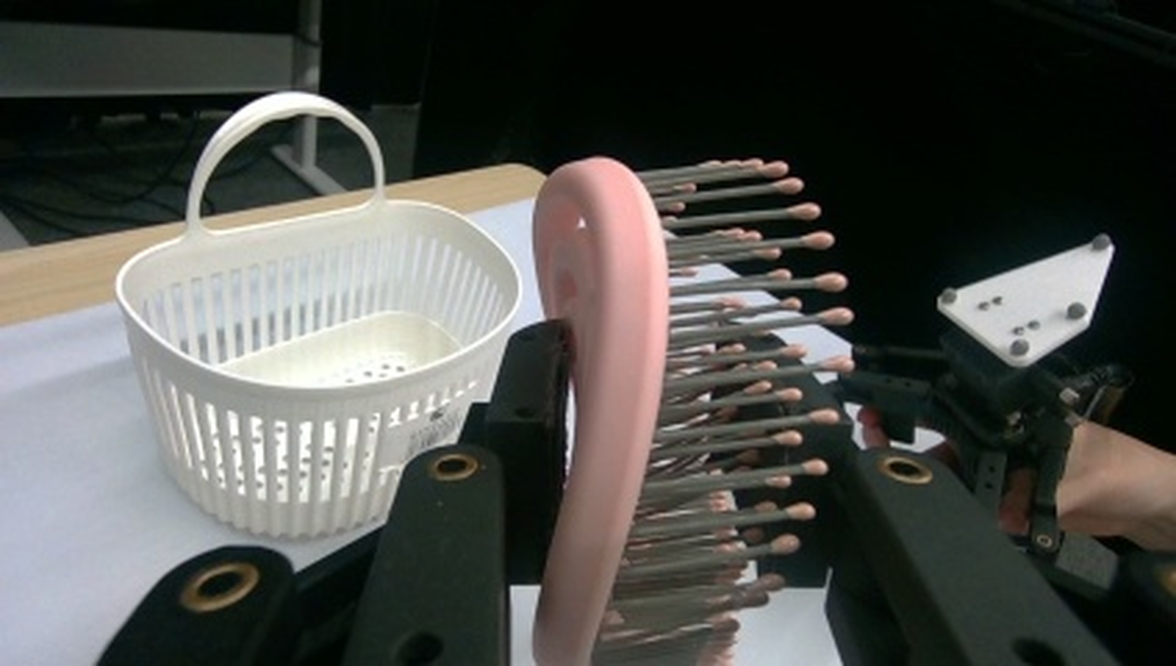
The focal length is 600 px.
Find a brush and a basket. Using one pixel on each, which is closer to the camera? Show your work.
Brush: pixel (647, 403), depth ≈ 6.4 cm
Basket: pixel (320, 326), depth ≈ 32.0 cm
Depths: 6.4 < 32.0
Closer to the camera: brush
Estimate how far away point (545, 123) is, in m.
1.593
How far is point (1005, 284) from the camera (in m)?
0.282
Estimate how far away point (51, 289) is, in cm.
35.3
